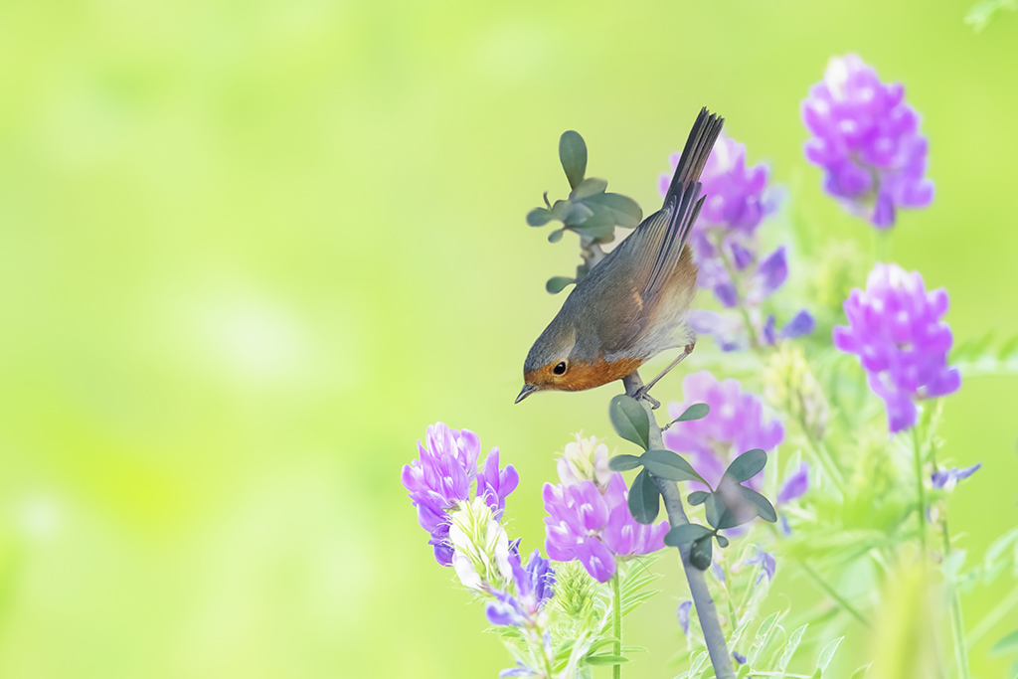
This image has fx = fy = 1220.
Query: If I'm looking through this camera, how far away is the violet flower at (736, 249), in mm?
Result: 493 mm.
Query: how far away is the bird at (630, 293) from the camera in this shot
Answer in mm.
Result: 418 mm.
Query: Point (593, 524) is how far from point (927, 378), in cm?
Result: 15 cm.
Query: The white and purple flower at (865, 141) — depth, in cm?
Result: 49 cm.
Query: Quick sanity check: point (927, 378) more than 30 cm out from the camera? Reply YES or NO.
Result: YES.
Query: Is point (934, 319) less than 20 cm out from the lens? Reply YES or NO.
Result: NO.
